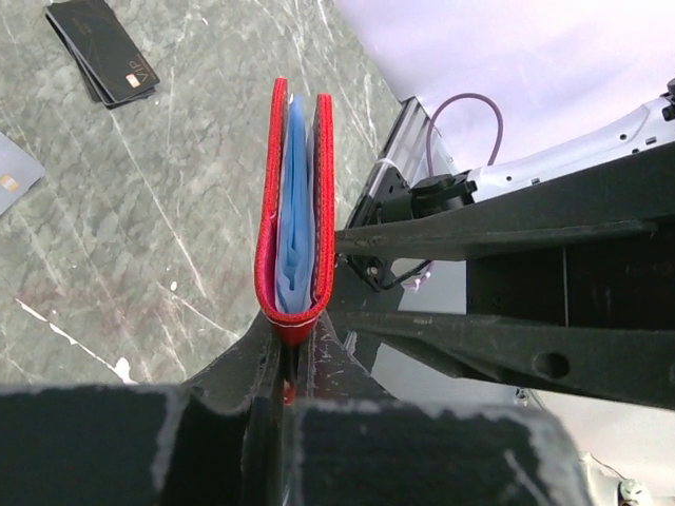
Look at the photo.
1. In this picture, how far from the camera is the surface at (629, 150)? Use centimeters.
~43.3 cm.
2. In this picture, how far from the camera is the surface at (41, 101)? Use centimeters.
~33.9 cm.
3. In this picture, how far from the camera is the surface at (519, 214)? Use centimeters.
~14.8 cm.
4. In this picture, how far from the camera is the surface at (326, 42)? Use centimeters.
~64.3 cm.
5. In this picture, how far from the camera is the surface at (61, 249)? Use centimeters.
~32.8 cm.
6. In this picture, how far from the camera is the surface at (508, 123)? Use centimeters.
~78.7 cm.
